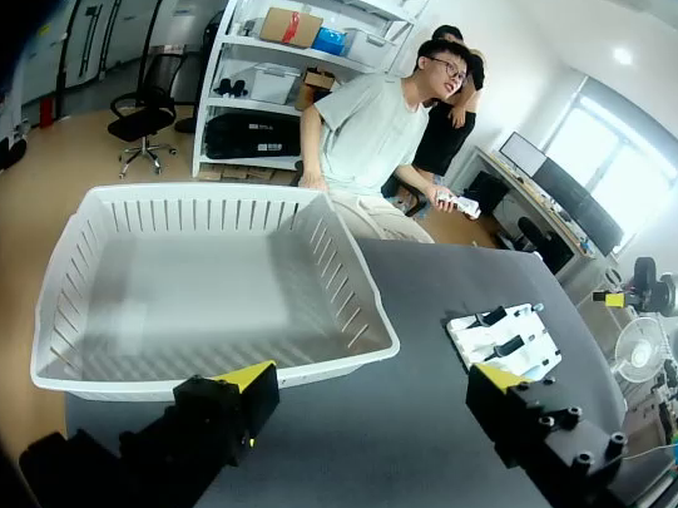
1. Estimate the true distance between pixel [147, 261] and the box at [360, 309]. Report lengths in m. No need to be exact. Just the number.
0.27
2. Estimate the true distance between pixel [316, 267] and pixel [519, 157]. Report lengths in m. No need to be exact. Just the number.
3.05
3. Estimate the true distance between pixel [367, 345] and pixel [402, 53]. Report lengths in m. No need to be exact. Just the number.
1.86
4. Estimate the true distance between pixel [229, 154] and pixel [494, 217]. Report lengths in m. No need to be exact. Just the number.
2.86
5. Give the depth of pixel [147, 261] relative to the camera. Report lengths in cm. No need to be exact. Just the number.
27
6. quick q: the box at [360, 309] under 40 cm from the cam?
yep
